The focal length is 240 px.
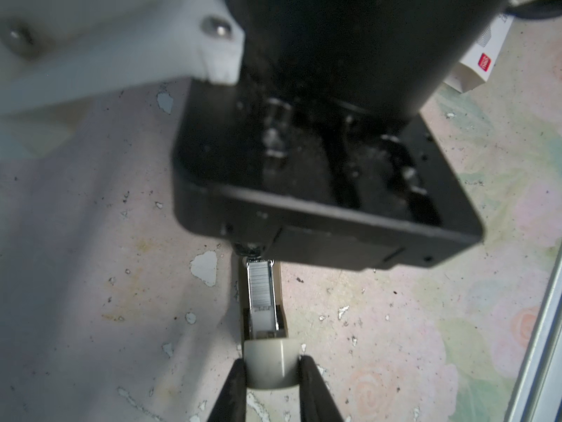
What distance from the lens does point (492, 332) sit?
17.8 centimetres

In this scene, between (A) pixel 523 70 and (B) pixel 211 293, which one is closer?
(B) pixel 211 293

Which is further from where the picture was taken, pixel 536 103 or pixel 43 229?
pixel 536 103

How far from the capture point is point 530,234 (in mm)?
186

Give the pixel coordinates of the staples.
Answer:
[260,288]

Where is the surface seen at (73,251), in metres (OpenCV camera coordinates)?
(-0.127, 0.023, 0.138)

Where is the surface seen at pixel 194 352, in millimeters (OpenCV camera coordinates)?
(-56, 86, 146)

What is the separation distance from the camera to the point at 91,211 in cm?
14.1

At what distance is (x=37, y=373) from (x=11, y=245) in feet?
0.24

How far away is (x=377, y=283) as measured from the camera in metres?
0.17

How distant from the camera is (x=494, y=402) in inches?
6.95

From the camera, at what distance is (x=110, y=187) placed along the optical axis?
143mm

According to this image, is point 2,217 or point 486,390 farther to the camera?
point 486,390

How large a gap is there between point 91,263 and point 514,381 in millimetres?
313

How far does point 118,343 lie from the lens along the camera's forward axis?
0.14 metres

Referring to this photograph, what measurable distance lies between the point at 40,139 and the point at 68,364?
0.14 m

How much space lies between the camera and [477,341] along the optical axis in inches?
6.95

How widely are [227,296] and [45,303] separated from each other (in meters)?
0.11
